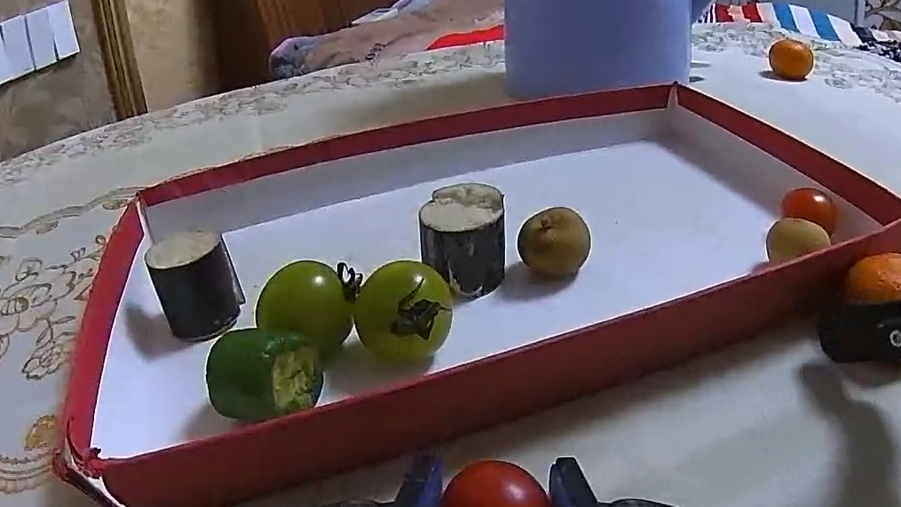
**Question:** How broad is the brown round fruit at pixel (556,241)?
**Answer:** 1.1 in

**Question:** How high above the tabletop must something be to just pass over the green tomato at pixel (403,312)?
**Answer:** 1.3 in

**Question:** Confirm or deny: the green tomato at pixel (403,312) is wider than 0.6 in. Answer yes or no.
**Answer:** yes

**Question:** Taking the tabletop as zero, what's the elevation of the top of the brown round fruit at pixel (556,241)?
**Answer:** 1.1 in

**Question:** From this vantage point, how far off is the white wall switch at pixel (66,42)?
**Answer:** 31.6 in

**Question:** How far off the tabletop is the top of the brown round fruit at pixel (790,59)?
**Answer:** 1.1 in

